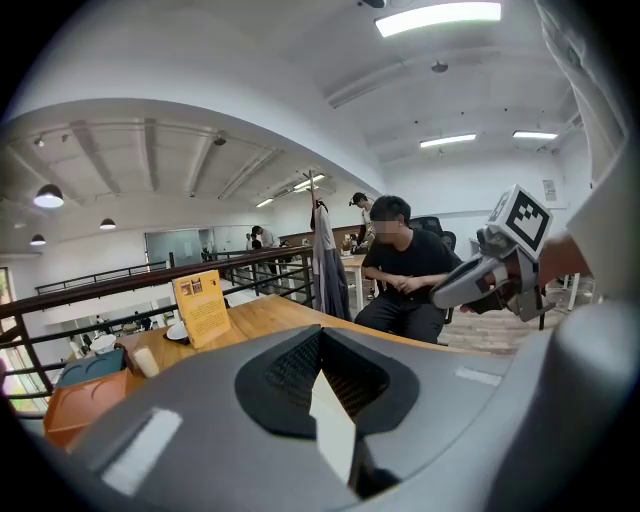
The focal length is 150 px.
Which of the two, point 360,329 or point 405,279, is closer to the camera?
point 360,329

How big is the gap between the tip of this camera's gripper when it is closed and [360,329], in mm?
431

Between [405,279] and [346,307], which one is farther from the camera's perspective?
[346,307]

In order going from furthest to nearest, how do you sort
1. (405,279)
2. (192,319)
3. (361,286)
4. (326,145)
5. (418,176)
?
1. (418,176)
2. (326,145)
3. (361,286)
4. (405,279)
5. (192,319)

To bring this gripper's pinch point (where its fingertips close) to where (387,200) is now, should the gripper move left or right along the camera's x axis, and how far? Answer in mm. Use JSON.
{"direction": "right", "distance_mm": 398}

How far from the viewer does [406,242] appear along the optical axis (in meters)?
0.852

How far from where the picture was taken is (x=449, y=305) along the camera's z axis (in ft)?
0.486

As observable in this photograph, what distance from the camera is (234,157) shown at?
3.338 m

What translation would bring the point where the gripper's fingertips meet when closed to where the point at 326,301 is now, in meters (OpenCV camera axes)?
(0.065, 0.373, 1.177)

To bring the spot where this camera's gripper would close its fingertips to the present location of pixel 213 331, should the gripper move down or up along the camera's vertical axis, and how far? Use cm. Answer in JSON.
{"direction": "down", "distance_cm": 22.9}

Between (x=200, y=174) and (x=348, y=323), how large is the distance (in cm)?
550.7

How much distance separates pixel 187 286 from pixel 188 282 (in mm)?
13

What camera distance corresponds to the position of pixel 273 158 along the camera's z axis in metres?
3.591

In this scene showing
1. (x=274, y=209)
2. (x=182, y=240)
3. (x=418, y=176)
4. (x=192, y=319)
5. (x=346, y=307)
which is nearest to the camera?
(x=192, y=319)

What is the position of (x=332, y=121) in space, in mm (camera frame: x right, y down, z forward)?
(242, -2220, 2057)

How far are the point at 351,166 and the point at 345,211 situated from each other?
277.7 cm

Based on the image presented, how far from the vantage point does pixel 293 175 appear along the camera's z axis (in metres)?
4.617

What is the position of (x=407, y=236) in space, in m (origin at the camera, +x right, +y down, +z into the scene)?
(0.545, -0.102, 0.840)

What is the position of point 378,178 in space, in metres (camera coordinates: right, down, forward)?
(1.608, -1.993, 3.626)

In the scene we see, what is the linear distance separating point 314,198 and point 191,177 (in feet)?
15.247

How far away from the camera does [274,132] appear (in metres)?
1.212

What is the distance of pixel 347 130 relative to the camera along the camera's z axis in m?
2.441

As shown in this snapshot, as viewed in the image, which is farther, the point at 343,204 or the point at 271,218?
the point at 271,218

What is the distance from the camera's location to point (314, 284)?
4.435ft

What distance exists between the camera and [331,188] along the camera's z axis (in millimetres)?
5193

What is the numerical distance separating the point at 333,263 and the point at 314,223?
410 millimetres

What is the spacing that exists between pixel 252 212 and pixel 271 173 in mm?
2439
